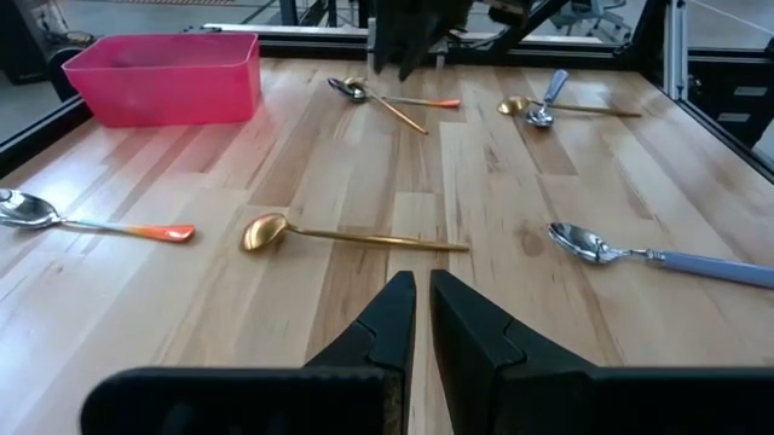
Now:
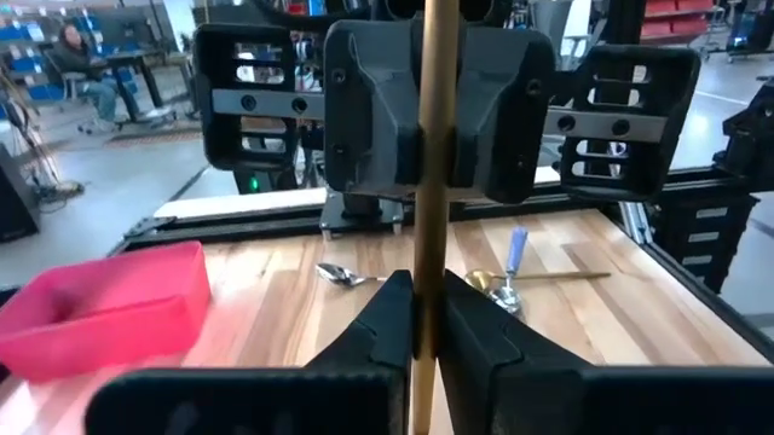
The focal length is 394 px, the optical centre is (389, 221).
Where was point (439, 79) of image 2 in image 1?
moved
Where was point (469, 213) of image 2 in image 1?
[512, 57]
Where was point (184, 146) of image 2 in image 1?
[201, 12]
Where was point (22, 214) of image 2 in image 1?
[38, 57]
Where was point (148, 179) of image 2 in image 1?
hidden
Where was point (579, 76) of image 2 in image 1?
moved
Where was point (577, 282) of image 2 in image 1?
[608, 117]
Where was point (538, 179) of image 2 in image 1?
[585, 40]
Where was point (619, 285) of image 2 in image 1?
[648, 124]
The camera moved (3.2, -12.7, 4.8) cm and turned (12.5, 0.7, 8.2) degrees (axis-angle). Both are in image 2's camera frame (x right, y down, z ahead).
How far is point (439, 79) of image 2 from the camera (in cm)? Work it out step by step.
In image 1: it moved, so can't triangulate
Depth: about 8.0 cm
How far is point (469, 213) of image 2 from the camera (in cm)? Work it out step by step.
In image 1: (512, 57)
Lens distortion: small
Corrected for the turn = (512, 57) rotated by (-12.5, -0.7, -8.2) degrees = (482, 137)
Shift in y = 137 - 213 = -76 px
Pixels from centre = 137 - 221 = -84 px
Depth = (focal length * move down - pixels from centre * move ahead) / shift = (394 * (-12.7) - (-84) * 4.8) / (-76) = (-5003.8 - (-403.2)) / (-76) = -4600.6 / (-76) = 60.5 cm
